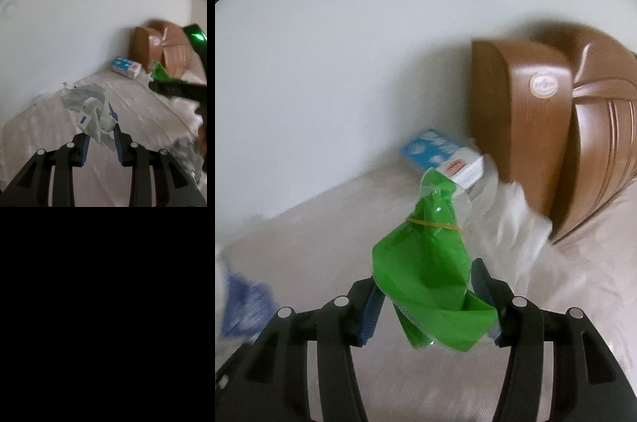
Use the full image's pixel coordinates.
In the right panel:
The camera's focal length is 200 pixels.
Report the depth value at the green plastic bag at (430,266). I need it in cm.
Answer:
It's about 8.8 centimetres away.
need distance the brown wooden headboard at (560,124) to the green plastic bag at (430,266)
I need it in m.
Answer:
Estimated: 0.273 metres.
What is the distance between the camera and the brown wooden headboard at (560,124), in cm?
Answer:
Maybe 21.8 centimetres.
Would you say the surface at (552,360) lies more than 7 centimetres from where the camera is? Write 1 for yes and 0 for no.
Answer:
1
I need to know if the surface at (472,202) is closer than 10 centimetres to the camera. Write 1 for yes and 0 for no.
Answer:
0
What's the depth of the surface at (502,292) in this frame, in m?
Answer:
Depth: 0.078 metres.
